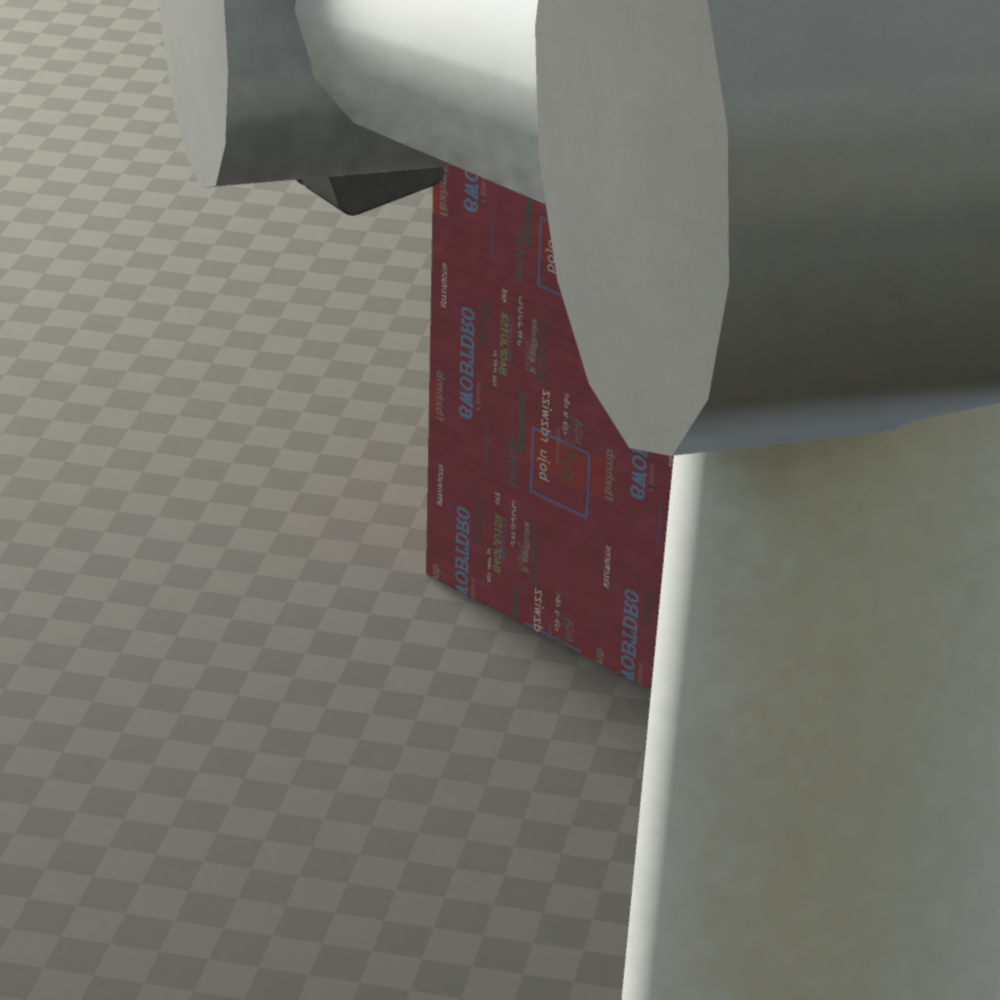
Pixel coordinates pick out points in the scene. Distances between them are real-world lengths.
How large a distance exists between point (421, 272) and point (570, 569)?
0.987ft

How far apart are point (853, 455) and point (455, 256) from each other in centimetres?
59.8

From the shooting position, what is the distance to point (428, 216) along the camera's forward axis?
1370mm

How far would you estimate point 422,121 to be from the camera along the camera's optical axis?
1.984 ft

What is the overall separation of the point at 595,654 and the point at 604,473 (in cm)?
7.1

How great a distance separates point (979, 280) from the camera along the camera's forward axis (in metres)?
0.41

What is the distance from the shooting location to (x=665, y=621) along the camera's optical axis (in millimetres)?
494

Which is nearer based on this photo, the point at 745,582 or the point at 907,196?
the point at 907,196

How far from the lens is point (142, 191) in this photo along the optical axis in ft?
4.54

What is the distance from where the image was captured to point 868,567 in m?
0.46

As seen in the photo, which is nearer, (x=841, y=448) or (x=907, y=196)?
(x=907, y=196)

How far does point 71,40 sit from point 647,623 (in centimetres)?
62.8

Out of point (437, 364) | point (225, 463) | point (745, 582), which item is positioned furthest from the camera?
point (225, 463)

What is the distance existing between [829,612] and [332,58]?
0.786 ft

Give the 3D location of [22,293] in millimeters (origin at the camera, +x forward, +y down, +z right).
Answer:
(1293, -86, -199)

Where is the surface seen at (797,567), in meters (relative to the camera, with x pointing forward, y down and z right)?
(0.459, 0.010, 0.044)

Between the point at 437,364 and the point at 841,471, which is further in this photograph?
the point at 437,364

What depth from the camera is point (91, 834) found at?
0.97 meters

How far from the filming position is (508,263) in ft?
3.34

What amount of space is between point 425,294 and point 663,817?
2.651 ft

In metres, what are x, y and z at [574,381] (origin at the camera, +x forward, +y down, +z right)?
(1.016, -0.039, 0.024)

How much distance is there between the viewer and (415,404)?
1.22 metres

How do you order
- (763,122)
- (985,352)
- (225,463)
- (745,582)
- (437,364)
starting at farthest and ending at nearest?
(225,463) → (437,364) → (745,582) → (985,352) → (763,122)
